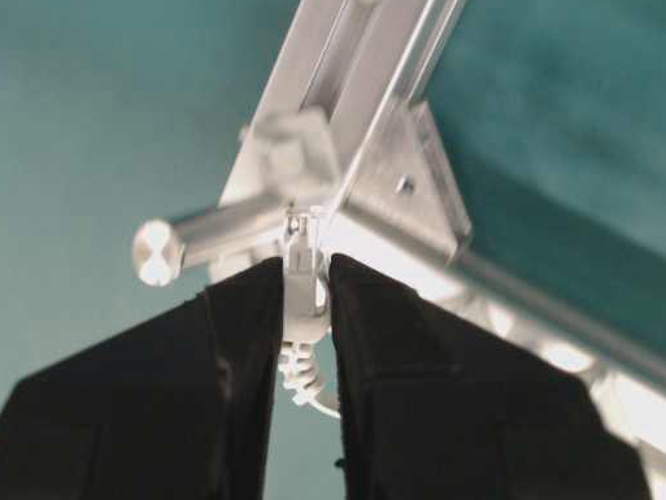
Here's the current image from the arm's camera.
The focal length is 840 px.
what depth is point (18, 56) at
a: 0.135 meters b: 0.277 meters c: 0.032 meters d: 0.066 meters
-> b
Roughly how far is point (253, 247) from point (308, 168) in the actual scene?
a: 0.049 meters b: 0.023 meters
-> b
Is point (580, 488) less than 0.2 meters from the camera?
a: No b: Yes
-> b
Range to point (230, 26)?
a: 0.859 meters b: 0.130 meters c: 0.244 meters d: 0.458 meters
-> c
